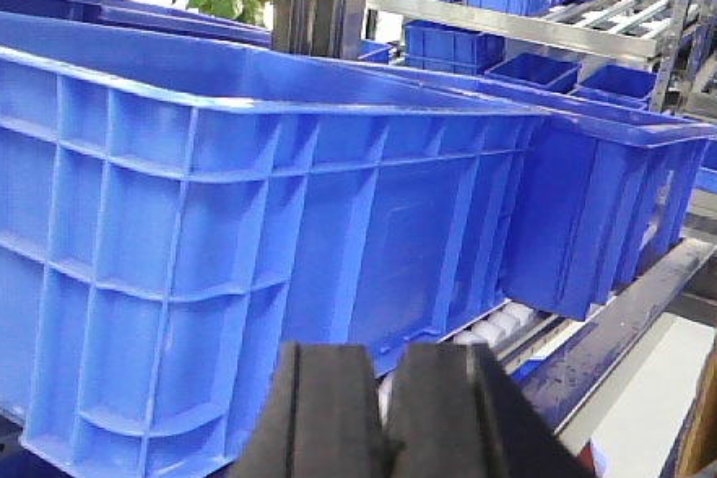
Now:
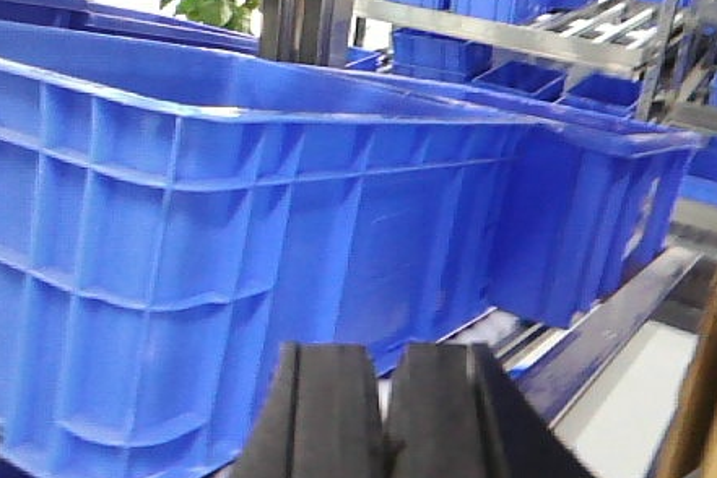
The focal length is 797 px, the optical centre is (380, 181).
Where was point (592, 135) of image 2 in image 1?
[607, 126]
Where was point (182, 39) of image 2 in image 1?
[196, 32]
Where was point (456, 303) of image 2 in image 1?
[471, 294]
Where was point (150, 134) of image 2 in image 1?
[166, 125]
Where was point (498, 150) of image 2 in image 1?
[512, 141]
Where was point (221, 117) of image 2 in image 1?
[237, 109]
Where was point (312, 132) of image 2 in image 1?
[327, 123]
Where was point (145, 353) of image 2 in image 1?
[163, 344]
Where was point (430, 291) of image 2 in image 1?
[445, 283]
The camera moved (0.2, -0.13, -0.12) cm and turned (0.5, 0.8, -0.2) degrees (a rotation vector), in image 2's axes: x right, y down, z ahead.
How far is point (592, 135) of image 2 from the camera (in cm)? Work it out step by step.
In image 1: (607, 126)
Lens distortion: small
Without the rotation = (607, 126) rotated by (-0.5, -0.8, 0.2) degrees = (595, 134)
Shift in x = 595 − 592 = 3 px, too small to triangulate
Depth by eye ≈ 63.0 cm
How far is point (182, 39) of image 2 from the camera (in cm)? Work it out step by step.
In image 1: (196, 32)
Lens distortion: small
Without the rotation = (196, 32) rotated by (-0.5, -0.8, 0.2) degrees = (185, 38)
Shift in x = 185 − 182 = 3 px, too small to triangulate
Depth by eye ≈ 95.6 cm
